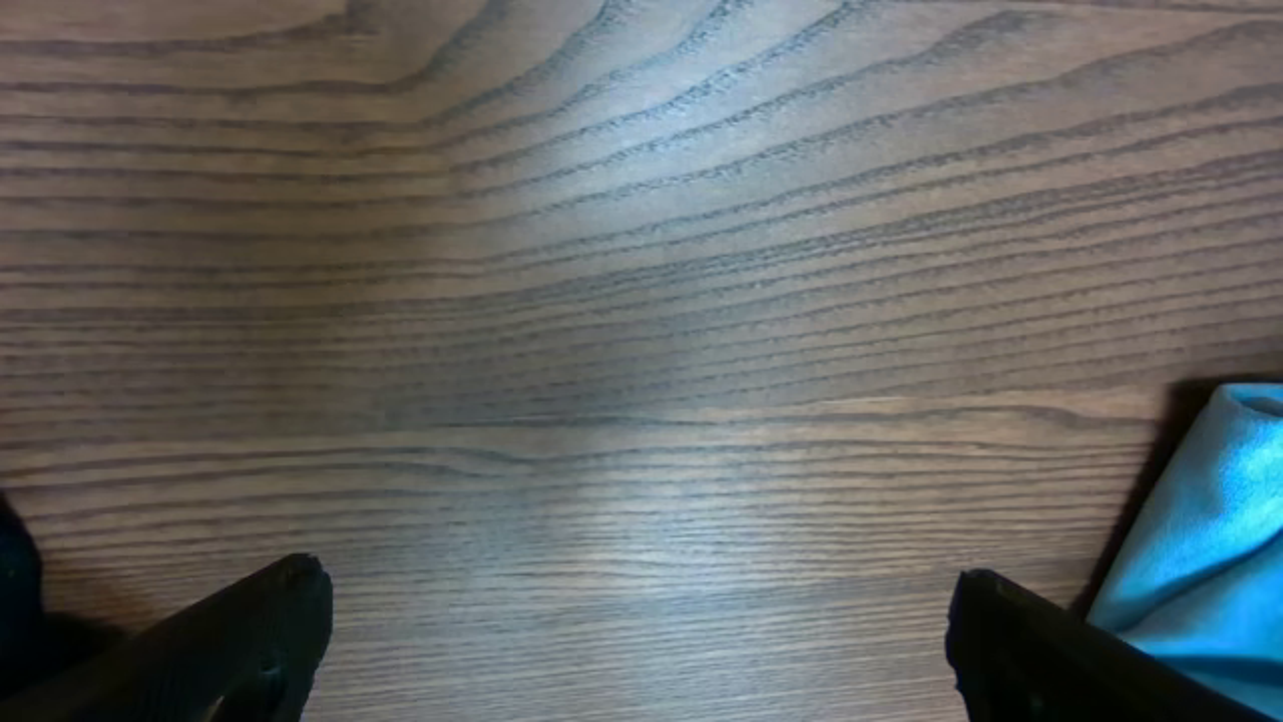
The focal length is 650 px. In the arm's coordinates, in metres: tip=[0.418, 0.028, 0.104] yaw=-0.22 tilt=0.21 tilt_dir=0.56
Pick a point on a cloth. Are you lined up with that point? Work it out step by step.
Cloth: at (1191, 592)
Going straight down, the gripper lands at: (587, 362)
Error right in the image ~ 0.233 m
Error up in the image ~ -0.099 m
Image right, in the arm's axes = (cos(yaw), sin(yaw)) = (cos(-0.22), sin(-0.22)) = (0.976, -0.218)
Image up, in the arm's axes = (-sin(yaw), cos(yaw)) = (0.218, 0.976)
Move = error right * image right + error up * image up = 0.233 * (0.976, -0.218) + (-0.099) * (0.218, 0.976) = (0.206, -0.147) m
Target = tip + move = (0.418, 0.028) + (0.206, -0.147) = (0.624, -0.119) m
Distance to move = sqrt(0.206**2 + (-0.147)**2) = 0.253 m
Lined up (within 0.02 m)? 0.253 >= 0.02, so no
